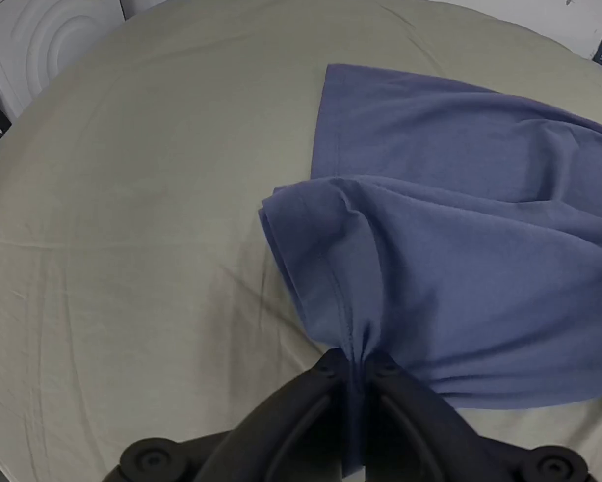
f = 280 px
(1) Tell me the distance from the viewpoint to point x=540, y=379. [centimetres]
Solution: 10.7 centimetres
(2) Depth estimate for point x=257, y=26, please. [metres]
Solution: 0.370 metres
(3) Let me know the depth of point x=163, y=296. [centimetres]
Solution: 15.9 centimetres
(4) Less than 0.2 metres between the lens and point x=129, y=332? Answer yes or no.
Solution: Yes
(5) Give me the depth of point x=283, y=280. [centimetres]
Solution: 14.8 centimetres
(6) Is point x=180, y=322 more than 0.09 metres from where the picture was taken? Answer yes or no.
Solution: Yes
